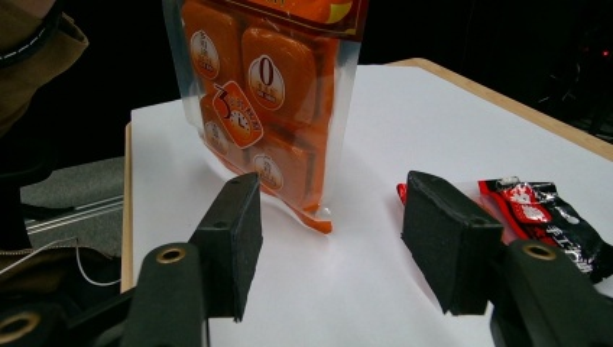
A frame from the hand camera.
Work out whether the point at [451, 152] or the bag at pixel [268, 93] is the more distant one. the point at [451, 152]
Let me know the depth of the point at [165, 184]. 35.6 cm
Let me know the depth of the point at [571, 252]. 25.2 cm
